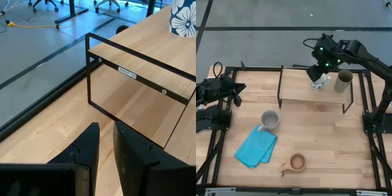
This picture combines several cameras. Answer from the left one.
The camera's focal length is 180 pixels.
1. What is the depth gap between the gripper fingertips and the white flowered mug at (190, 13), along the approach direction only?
Roughly 27.7 cm
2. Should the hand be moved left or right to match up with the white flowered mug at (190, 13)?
Right
